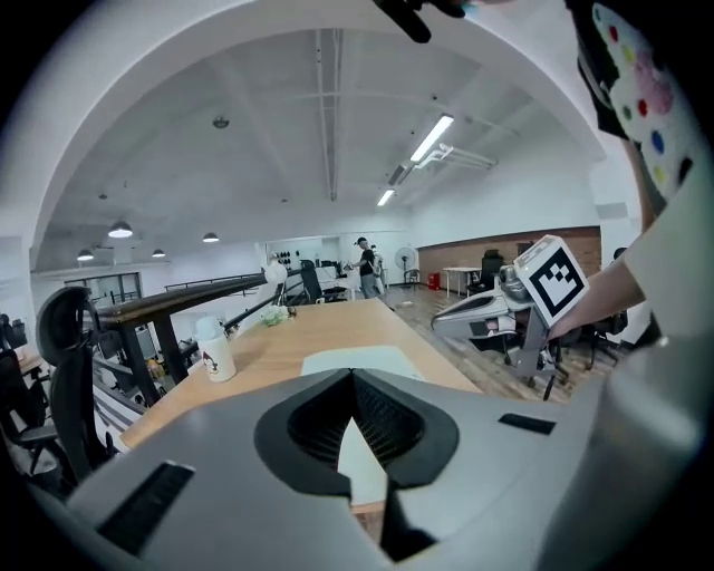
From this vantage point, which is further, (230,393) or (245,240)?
(245,240)

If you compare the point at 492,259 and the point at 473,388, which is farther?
the point at 492,259

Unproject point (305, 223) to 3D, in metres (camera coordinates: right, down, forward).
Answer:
(-1.617, -2.023, 5.215)

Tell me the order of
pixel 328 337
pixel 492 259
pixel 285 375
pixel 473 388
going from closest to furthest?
pixel 473 388 < pixel 285 375 < pixel 328 337 < pixel 492 259

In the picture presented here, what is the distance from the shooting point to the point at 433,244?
494.5cm

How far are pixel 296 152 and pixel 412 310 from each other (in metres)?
4.218

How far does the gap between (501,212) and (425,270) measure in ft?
11.100

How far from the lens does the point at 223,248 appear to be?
182.72 inches

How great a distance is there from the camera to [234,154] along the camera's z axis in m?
2.481

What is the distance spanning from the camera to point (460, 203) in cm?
350.9

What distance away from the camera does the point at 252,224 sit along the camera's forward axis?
4.810m

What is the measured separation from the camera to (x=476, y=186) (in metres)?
2.884

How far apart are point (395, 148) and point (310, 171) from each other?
2142 mm

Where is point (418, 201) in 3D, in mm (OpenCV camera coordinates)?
(2241, -2914, 5261)

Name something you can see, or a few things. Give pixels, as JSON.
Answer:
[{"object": "folder", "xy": [360, 360]}]

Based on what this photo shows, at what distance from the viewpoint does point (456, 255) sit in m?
4.068

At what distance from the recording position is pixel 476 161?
229.5 centimetres

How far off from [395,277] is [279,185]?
4.810 metres
